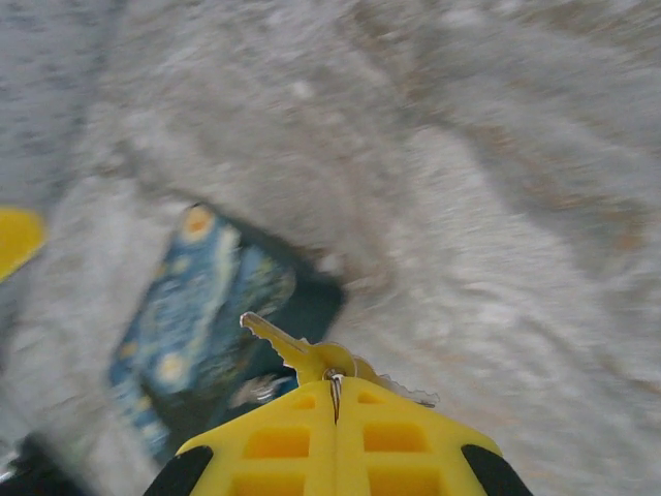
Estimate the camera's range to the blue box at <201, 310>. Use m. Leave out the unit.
0.29
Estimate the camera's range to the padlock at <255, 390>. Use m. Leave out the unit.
0.27
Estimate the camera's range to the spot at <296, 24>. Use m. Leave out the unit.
0.42
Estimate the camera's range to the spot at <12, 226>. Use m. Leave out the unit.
0.20
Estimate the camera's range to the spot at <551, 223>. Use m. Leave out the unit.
0.25
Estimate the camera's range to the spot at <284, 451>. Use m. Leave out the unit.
0.07
